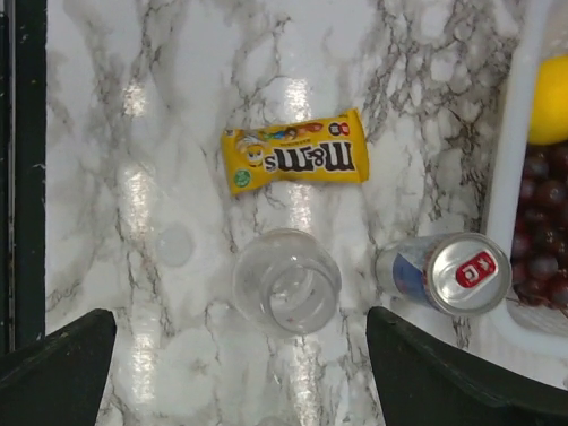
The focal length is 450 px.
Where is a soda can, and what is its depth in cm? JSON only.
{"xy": [455, 274], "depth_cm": 26.8}
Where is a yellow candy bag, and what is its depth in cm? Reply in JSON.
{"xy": [325, 149], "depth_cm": 37.6}
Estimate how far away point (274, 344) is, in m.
0.40
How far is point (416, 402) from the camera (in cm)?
10.2
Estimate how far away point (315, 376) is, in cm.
40.1
